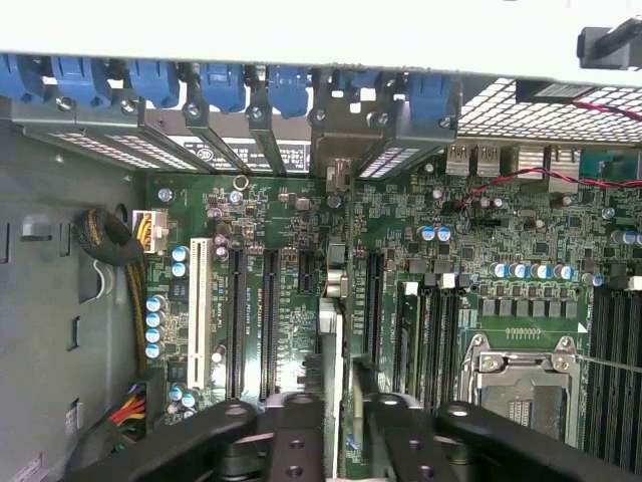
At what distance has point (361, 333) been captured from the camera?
23.9 cm

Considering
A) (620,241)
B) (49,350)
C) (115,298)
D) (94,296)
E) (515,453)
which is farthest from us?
(620,241)

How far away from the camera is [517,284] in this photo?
0.243 meters

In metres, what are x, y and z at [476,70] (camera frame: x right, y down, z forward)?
(0.035, -0.039, 0.087)

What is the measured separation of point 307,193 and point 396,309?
0.291ft

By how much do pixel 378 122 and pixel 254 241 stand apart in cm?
13.0

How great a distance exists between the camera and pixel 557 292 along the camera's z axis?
0.243 metres

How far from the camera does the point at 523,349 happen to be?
0.244 m

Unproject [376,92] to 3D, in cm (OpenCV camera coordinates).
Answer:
(1.8, -4.9, 12.6)

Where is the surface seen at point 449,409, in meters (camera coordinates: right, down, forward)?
(0.034, 0.043, 0.102)

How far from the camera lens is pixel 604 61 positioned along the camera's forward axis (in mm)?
89

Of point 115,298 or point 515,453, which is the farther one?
point 115,298

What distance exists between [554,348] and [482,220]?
96 mm

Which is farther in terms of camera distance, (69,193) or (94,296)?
(94,296)

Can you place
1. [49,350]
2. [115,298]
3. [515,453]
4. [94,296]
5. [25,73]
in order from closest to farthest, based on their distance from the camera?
[515,453], [25,73], [49,350], [94,296], [115,298]

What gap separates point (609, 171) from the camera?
9.45 inches

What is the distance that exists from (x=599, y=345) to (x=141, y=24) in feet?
0.949

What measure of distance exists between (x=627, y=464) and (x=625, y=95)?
245mm

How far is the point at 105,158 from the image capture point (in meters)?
0.186

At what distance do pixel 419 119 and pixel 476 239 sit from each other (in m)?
0.138

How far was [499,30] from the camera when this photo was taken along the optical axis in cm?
8.7

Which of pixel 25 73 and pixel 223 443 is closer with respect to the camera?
pixel 223 443

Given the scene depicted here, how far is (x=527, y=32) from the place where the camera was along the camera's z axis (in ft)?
0.286
